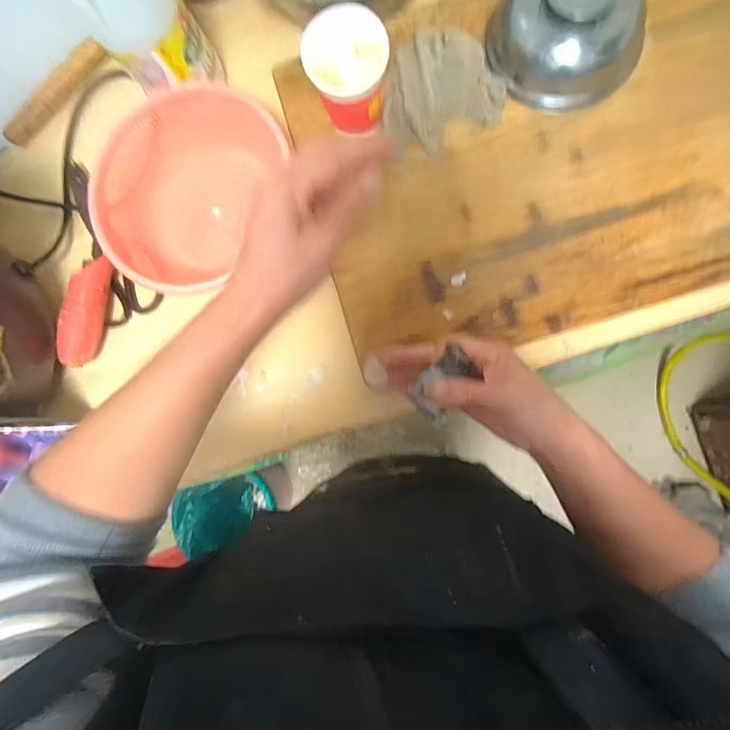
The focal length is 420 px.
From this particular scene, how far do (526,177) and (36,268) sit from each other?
21.25 inches

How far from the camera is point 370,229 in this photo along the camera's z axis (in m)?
0.43

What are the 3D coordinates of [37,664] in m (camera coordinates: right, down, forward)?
(-0.148, 0.135, 0.190)

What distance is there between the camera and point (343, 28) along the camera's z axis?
353 millimetres

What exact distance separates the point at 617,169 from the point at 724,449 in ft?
3.22

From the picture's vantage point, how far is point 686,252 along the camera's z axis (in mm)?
384

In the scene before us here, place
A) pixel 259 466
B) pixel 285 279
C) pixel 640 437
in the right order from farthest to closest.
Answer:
pixel 640 437 > pixel 259 466 > pixel 285 279

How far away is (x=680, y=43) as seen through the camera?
0.40 meters

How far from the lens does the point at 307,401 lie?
45.4 centimetres

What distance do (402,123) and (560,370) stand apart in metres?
0.46

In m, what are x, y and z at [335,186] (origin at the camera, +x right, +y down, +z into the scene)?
(-0.018, -0.108, 0.256)

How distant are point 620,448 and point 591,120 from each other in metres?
1.02

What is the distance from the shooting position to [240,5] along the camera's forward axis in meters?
0.48

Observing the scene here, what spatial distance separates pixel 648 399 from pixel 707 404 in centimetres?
12.8

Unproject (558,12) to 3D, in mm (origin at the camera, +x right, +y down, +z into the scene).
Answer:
(173, -316, 377)

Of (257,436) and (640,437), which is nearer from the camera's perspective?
(257,436)

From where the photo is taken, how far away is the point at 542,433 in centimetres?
31.0

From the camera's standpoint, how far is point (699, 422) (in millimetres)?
1106

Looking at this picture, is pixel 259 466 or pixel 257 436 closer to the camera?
pixel 257 436

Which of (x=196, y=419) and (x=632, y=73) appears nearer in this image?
(x=196, y=419)

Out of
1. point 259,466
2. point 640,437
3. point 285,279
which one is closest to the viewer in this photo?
point 285,279

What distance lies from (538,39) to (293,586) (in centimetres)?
50.0

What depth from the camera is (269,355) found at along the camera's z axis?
46.3cm
